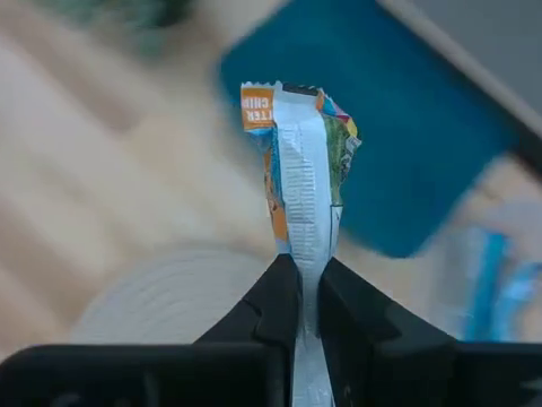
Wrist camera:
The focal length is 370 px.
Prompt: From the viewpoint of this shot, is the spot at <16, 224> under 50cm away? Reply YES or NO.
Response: YES

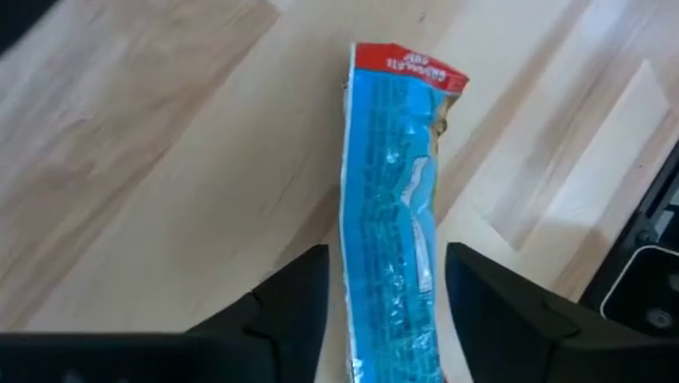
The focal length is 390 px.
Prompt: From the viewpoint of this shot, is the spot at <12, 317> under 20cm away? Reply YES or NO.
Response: YES

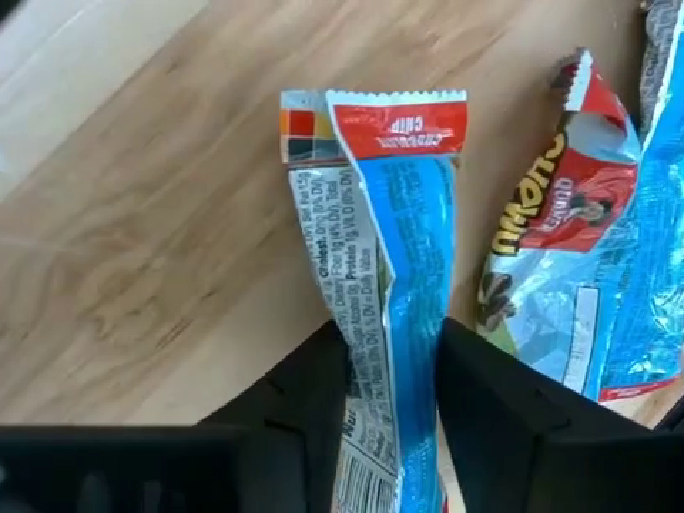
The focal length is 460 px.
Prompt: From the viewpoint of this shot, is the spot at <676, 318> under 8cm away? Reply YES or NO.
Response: NO

